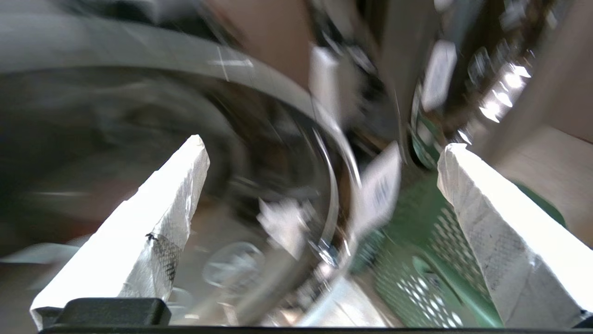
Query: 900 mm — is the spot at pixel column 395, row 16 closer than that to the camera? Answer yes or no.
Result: Yes
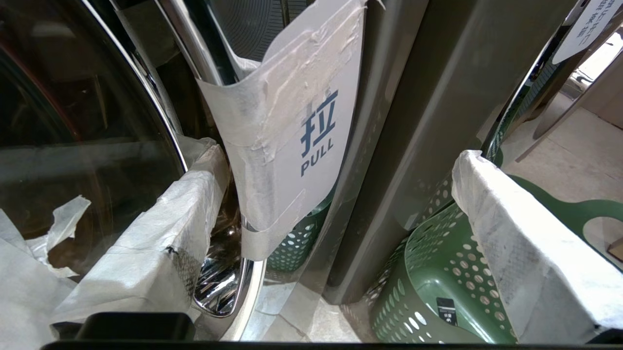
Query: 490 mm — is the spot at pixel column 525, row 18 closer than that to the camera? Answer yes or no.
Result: Yes
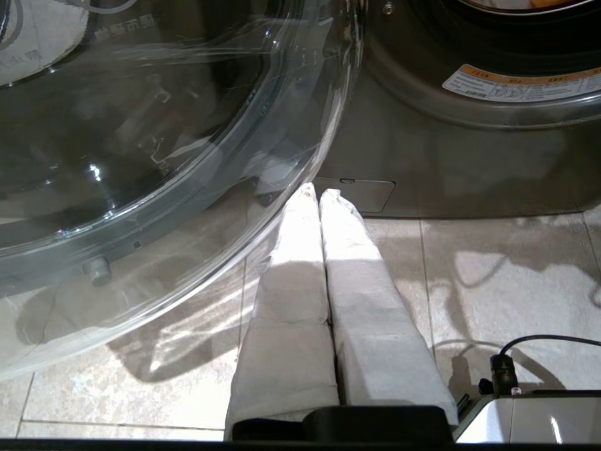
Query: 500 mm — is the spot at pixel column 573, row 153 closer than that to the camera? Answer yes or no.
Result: No
